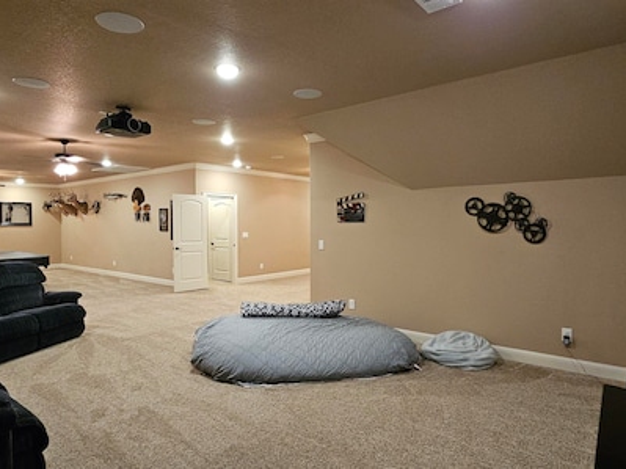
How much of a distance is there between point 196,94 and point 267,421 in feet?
9.24

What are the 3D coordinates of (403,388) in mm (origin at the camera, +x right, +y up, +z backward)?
(738, -1260, -3680)

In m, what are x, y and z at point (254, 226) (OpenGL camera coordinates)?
(-1.29, 0.17, -9.64)

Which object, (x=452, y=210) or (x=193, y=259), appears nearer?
(x=452, y=210)

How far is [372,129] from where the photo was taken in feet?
14.8

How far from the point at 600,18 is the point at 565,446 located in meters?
2.53

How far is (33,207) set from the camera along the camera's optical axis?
12017 mm

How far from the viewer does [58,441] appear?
2.71 meters

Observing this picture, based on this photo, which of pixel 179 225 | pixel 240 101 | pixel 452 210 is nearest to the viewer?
pixel 240 101

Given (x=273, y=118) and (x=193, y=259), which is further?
(x=193, y=259)

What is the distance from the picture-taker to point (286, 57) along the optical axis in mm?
3101

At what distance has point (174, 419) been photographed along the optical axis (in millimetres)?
3045

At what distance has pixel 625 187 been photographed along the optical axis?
3.98 meters

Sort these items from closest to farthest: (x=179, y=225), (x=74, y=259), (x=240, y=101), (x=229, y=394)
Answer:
(x=229, y=394) < (x=240, y=101) < (x=179, y=225) < (x=74, y=259)

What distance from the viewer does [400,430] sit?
2952 millimetres

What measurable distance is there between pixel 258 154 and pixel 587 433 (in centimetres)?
578

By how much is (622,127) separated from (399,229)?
7.72 feet

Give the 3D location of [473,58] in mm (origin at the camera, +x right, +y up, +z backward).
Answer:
(1128, 1248, -3216)

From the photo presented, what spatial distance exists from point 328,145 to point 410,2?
344 cm

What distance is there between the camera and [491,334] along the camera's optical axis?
15.3ft

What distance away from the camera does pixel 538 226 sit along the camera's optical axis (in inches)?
173

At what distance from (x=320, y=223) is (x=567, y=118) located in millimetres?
3104

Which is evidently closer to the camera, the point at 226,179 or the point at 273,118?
the point at 273,118
